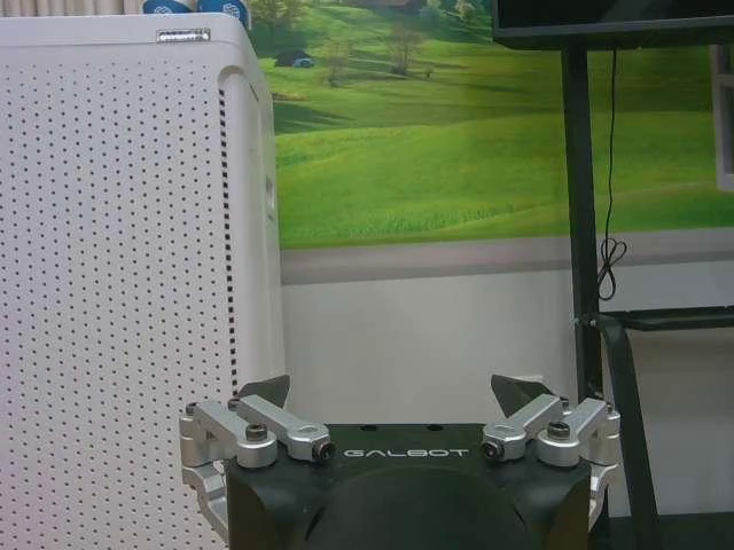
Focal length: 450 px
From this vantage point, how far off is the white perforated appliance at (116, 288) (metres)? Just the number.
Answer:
0.600
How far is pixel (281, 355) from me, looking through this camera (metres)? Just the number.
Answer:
0.860
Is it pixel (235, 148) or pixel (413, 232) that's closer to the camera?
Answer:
pixel (235, 148)
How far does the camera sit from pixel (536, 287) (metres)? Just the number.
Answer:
1.121
